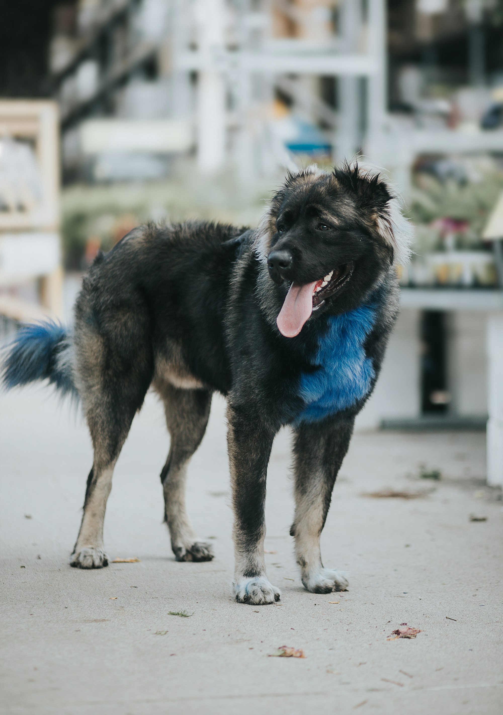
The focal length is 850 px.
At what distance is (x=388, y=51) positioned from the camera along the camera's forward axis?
2169cm

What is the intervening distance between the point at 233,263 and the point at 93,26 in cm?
2268

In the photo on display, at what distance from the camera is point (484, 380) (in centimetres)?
910

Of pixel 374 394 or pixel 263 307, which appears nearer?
pixel 263 307

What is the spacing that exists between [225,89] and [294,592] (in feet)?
52.3

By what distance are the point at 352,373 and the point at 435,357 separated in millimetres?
5840

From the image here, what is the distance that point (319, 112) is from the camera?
1761 centimetres

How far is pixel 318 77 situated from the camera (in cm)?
1819

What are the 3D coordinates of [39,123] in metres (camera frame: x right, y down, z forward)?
(-3.47, -3.83, 13.93)

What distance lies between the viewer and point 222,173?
14570mm

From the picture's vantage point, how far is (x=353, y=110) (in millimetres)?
15859

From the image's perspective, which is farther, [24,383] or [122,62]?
[122,62]

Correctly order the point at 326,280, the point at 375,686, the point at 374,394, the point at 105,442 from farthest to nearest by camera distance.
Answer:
the point at 374,394
the point at 105,442
the point at 326,280
the point at 375,686

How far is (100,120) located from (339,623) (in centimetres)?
2118

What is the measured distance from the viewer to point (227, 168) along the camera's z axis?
1432 cm

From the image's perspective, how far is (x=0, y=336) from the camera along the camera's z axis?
5020 millimetres

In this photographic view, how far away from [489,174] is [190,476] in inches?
188

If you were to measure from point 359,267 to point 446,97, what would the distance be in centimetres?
1655

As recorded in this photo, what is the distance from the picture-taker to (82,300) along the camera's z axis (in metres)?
4.64

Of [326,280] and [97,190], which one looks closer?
[326,280]

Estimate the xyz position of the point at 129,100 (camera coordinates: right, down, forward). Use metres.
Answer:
(-3.23, -6.84, 22.66)

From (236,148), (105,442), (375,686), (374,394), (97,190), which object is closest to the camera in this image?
(375,686)

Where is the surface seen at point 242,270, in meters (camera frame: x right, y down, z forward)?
(-0.04, -0.42, 4.10)
